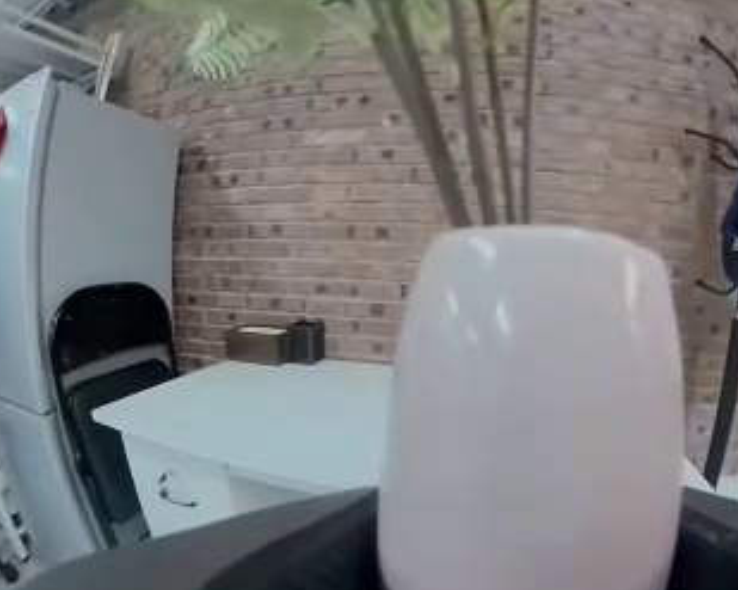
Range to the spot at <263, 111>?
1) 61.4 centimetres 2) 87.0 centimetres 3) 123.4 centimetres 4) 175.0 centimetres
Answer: 3) 123.4 centimetres
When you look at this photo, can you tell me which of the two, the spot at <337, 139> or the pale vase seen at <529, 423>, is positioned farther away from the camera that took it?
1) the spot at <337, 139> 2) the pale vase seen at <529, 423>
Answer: 1) the spot at <337, 139>
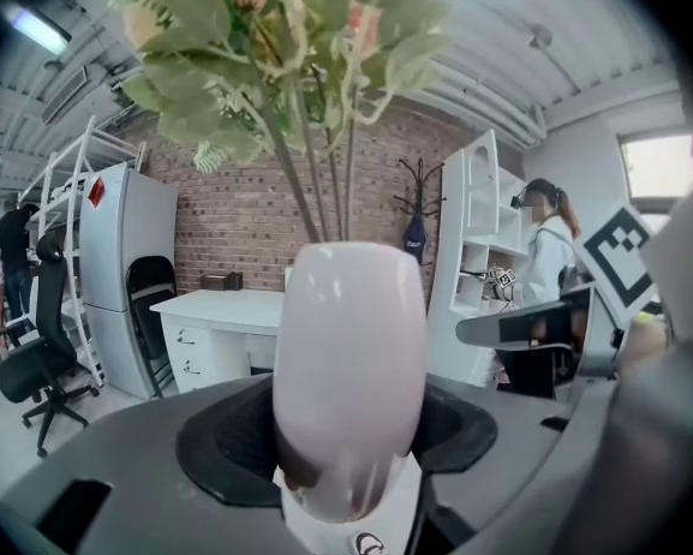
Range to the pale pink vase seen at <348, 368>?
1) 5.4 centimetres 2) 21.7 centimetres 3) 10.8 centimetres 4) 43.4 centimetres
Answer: 1) 5.4 centimetres
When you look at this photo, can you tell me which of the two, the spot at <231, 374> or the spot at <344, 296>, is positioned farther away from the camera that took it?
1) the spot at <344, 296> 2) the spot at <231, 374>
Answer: 2) the spot at <231, 374>
